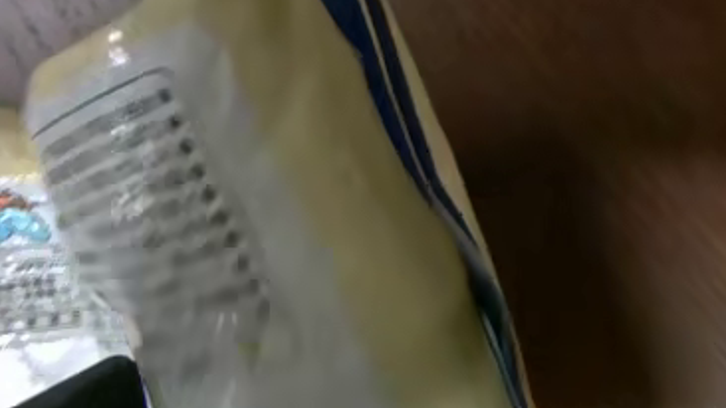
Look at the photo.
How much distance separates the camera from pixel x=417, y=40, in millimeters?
140
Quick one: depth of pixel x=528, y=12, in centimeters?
13.0
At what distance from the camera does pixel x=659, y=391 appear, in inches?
5.0
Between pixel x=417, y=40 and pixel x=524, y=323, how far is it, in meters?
0.066
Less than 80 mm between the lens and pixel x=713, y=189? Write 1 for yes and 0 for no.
0
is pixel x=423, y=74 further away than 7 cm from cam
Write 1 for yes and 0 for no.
1
